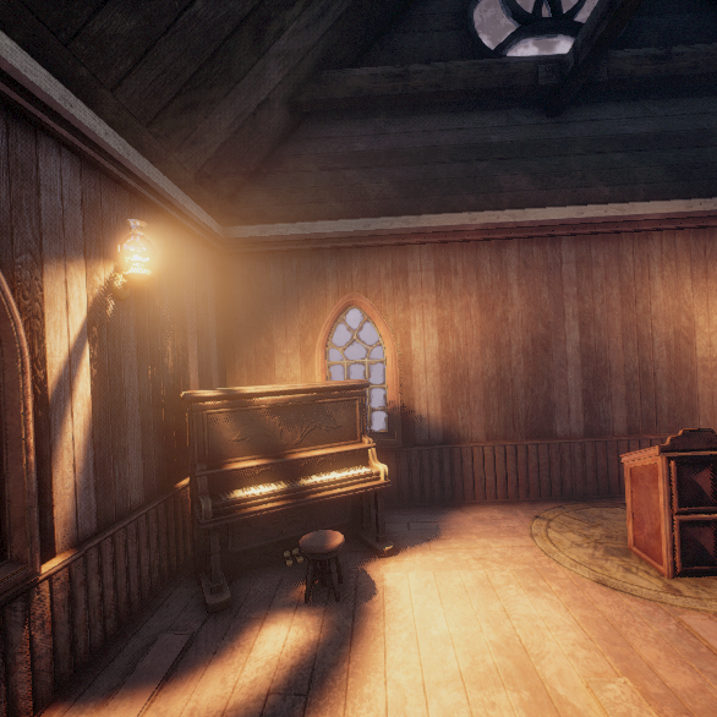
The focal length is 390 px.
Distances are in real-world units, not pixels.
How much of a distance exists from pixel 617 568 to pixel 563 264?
3871 mm

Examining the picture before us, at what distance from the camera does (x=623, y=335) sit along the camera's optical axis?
5500mm

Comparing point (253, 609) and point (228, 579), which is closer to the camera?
point (253, 609)

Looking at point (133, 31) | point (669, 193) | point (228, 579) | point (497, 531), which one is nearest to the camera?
point (133, 31)

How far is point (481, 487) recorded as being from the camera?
18.1 ft

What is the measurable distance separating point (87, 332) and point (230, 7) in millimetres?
3203

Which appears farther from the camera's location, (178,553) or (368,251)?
(368,251)

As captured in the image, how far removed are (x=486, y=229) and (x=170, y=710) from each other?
5.88 m

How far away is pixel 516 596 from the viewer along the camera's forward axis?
10.9 ft

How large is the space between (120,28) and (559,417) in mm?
6297

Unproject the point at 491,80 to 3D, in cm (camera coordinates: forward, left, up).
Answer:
(512, -174, 363)

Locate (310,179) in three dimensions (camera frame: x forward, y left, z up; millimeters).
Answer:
(5787, 701, 2626)

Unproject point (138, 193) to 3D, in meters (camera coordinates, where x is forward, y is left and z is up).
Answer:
(3.72, 2.05, 1.54)

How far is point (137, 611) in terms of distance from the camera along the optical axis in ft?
11.1

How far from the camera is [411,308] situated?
5.65m

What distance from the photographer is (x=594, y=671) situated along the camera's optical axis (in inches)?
97.7

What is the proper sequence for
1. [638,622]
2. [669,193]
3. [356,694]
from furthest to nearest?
[669,193], [638,622], [356,694]

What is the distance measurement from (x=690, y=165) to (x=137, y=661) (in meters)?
8.47

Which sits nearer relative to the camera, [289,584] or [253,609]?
[253,609]

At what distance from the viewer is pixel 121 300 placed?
3469 mm

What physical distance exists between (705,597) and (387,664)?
106 inches

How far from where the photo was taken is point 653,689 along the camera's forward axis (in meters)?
2.32

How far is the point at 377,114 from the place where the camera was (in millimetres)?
5756
